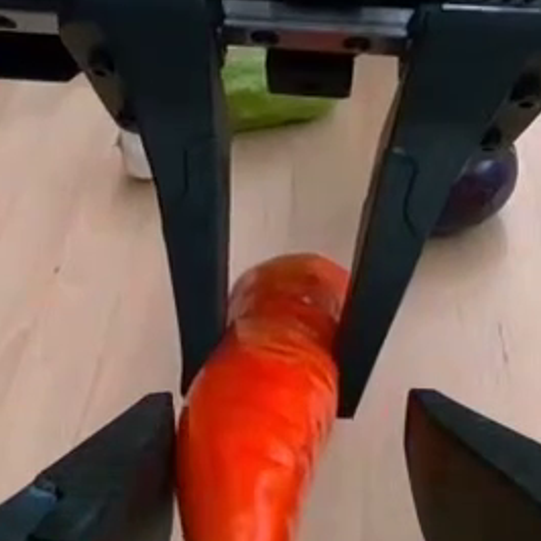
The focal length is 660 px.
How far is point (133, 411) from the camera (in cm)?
9.6
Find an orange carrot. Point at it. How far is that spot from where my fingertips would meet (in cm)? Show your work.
Where the fingertips would meet: pixel (280, 429), depth: about 10.9 cm
Orange carrot: pixel (265, 389), depth: about 9.9 cm
Forward = object depth - fingertip depth = 9.9 - 10.9 = -1.0 cm
Right of the fingertips: about -0.3 cm
Down from the fingertips: about -0.8 cm
Straight-line distance = sqrt(forward^2 + right^2 + down^2) = sqrt((-1.0)^2 + (-0.3)^2 + (-0.8)^2) = 1.3 cm
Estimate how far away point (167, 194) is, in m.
0.128
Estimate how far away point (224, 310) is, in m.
0.132
